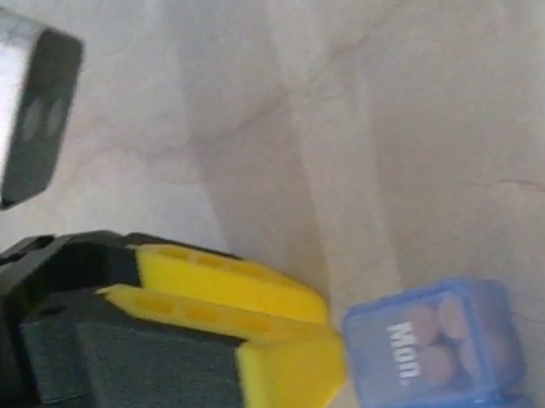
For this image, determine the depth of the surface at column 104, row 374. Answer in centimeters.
Approximately 12.6cm
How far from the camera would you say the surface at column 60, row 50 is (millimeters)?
Approximately 145mm
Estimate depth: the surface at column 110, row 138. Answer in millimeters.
Approximately 306mm
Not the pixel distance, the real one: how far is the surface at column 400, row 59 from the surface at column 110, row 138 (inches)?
Approximately 7.1in
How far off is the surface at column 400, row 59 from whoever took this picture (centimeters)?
Approximately 16.9cm
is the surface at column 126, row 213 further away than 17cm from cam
Yes
